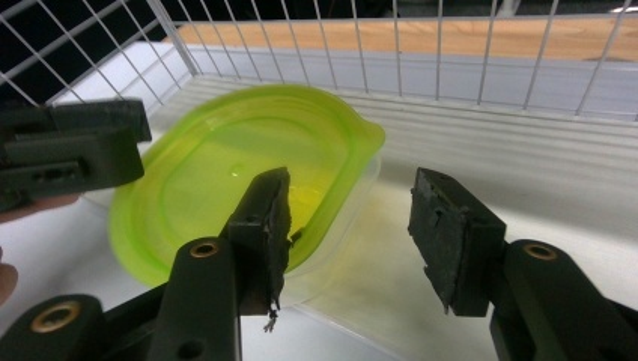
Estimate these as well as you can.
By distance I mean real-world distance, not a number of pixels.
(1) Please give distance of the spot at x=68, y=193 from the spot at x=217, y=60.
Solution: 26.1 centimetres.
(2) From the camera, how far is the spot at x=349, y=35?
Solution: 35.7 centimetres.
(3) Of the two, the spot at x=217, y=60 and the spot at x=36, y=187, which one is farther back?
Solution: The spot at x=217, y=60.
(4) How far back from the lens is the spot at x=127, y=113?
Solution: 16.1 centimetres.
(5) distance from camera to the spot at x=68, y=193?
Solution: 12.6 centimetres.
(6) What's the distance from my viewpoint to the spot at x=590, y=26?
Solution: 27.6 centimetres.
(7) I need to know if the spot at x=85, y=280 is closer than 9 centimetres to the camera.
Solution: No.
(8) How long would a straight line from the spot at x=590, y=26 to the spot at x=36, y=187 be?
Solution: 39.4 centimetres.
